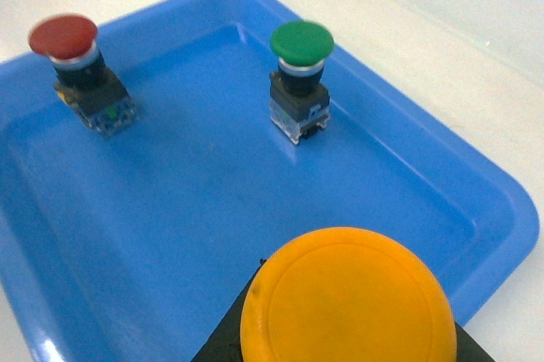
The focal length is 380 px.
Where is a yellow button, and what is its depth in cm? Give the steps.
Location: (348, 328)
Edges: (242, 318), (452, 318)
Size in the image = 452 − 242 = 210 px
Real size ≈ 3.9 cm
Distance from the camera = focal length × real size ÷ size in the image = 380 × 3.9 ÷ 210 = 7.1 cm
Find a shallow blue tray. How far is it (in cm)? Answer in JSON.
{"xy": [127, 239], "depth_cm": 22.7}
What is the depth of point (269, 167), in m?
0.259
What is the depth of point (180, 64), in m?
0.315
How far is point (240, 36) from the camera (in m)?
0.338
